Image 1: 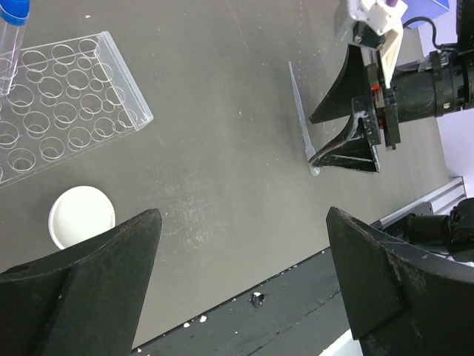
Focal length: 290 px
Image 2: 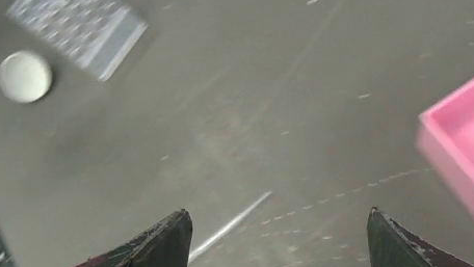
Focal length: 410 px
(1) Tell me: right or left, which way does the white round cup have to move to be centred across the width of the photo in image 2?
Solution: right
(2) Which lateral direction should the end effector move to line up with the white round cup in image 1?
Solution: left
